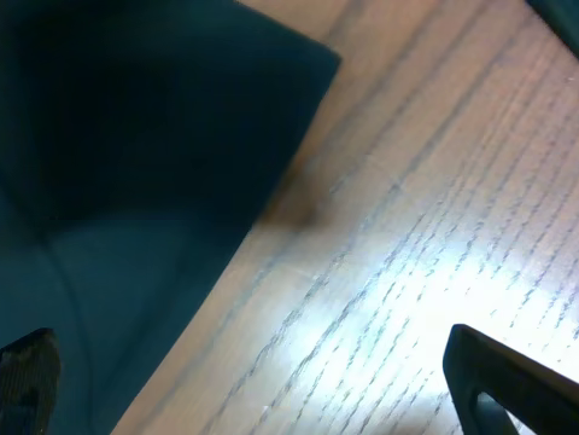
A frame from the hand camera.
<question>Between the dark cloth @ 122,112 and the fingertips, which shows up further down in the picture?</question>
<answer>the fingertips</answer>
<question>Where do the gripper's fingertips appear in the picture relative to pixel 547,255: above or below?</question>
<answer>below</answer>
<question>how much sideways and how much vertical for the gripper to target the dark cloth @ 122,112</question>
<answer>left by 1.9 inches, up by 1.8 inches</answer>
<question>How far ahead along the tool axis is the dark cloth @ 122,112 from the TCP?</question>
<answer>3.2 inches</answer>
